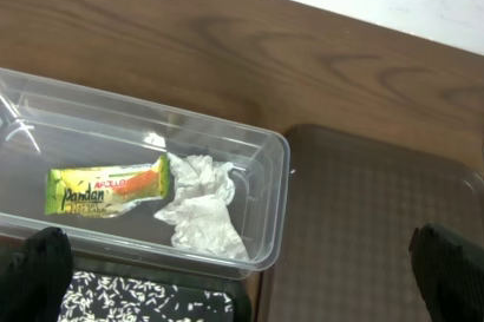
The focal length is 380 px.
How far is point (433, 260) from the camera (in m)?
0.086
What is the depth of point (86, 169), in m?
0.415
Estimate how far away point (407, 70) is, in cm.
60.7
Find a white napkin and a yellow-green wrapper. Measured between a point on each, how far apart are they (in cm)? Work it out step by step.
White napkin: pixel (205, 234), depth ~ 39.6 cm
Yellow-green wrapper: pixel (87, 191), depth ~ 41.0 cm
Difference across the image ~ 13.4 cm
Depth difference = 41.0 - 39.6 = 1.4 cm
Straight-line distance = sqrt(difference across the image**2 + depth difference**2) = sqrt(13.4**2 + 1.4**2) = 13.5 cm
